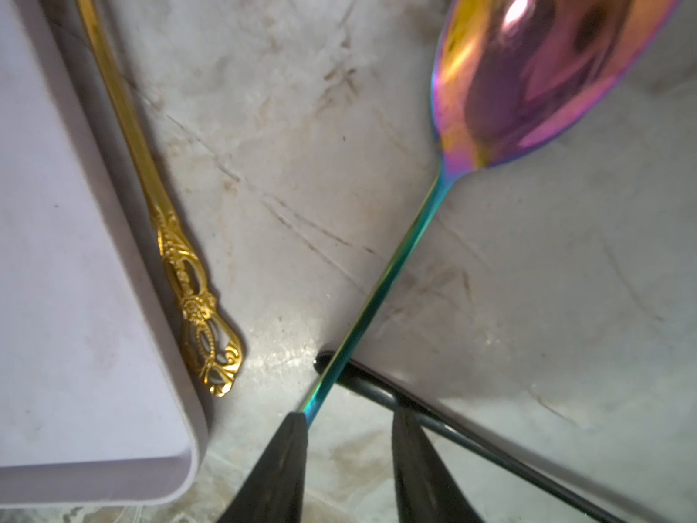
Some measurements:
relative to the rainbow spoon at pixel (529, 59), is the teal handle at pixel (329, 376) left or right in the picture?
Left.

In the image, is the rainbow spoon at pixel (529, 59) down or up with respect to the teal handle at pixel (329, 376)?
Up.

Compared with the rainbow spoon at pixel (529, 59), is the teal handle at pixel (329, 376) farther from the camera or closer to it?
Farther.

